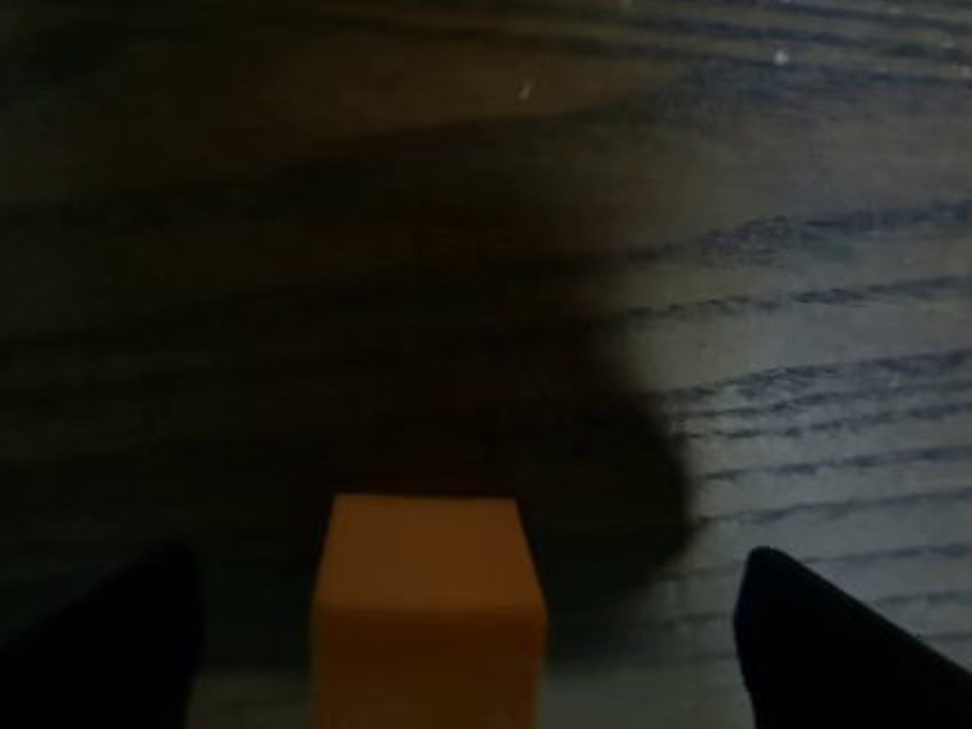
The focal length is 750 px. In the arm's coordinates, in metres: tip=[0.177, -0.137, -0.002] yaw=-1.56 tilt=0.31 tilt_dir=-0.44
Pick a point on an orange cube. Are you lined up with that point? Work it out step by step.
Orange cube: pixel (427, 606)
Where the gripper would land: (462, 593)
Offset right in the picture: about -0.005 m
Offset up in the picture: about 0.009 m
Picture right, in the arm's axes = (cos(yaw), sin(yaw)) = (cos(-1.56), sin(-1.56)) = (0.011, -1.000)
Picture up, in the arm's axes = (-sin(yaw), cos(yaw)) = (1.000, 0.011)
Move = offset right * picture right + offset up * picture up = -0.005 * (0.011, -1.000) + 0.009 * (1.000, 0.011) = (0.009, 0.005) m
Goal = tip + move = (0.177, -0.137) + (0.009, 0.005) = (0.186, -0.132) m
Length of the move = sqrt(0.009^2 + 0.005^2) = 0.010 m
Lined up (within 0.02 m)? 0.010 < 0.02, so yes
